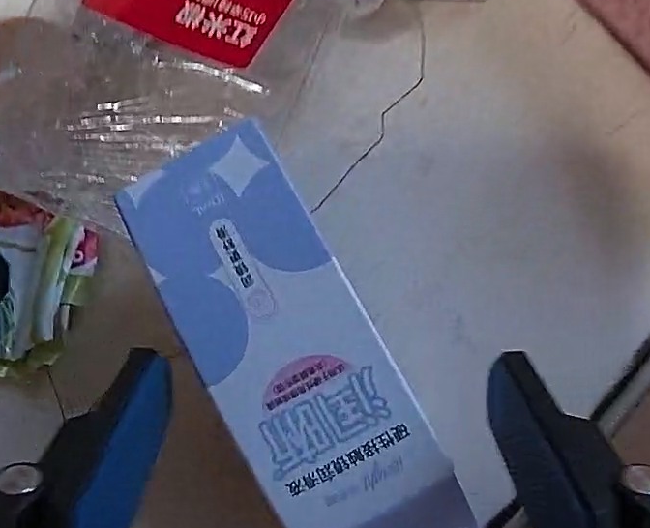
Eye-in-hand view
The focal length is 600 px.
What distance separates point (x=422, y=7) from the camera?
About 19.7 cm from the camera.
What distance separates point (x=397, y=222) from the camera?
About 16.8 cm from the camera.
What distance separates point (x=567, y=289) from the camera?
About 15.3 cm from the camera.
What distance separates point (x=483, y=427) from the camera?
About 14.4 cm from the camera.
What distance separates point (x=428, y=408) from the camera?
About 14.8 cm from the camera.
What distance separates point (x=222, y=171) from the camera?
About 12.1 cm from the camera.
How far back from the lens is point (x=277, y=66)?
Its depth is about 16.9 cm.
